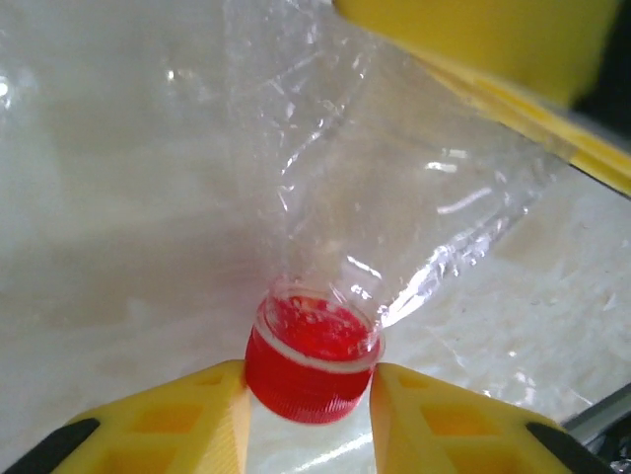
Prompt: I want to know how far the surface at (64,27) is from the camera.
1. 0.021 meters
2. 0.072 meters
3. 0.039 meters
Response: 2

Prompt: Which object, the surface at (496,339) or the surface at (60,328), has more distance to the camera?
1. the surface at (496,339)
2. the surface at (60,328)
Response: 1

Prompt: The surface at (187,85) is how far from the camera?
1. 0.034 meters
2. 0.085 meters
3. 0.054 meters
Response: 2

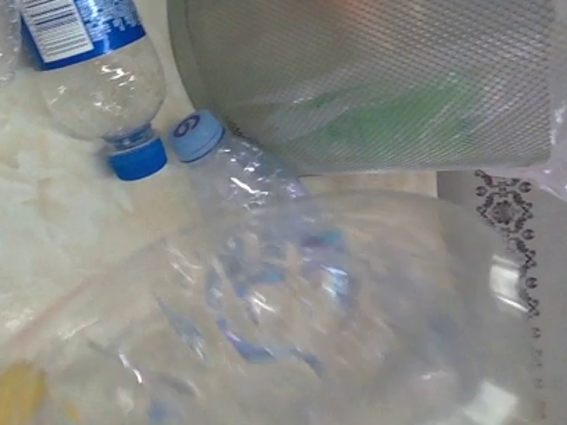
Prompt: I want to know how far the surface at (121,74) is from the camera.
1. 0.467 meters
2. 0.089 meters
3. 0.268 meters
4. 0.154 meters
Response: 3

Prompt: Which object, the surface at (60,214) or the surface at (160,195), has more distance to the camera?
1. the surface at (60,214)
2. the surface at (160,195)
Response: 2

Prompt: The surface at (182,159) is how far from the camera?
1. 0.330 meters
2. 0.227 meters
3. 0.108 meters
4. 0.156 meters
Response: 1

